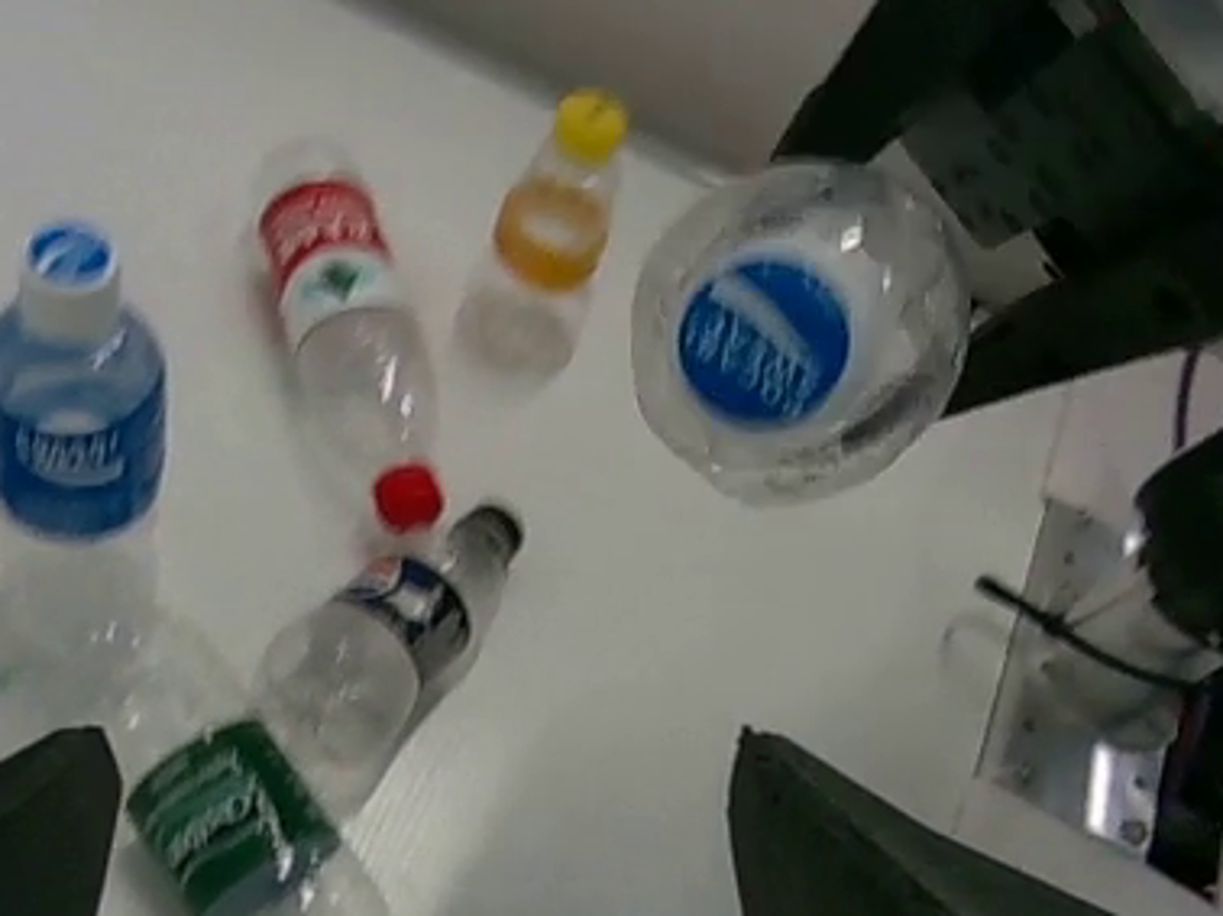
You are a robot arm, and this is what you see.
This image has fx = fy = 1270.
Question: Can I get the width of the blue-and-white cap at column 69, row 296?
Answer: 3 centimeters

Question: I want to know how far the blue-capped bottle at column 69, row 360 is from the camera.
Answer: 40 centimeters

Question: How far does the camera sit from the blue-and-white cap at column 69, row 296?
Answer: 38 centimeters

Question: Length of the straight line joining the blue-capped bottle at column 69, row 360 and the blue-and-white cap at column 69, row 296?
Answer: 3 centimeters

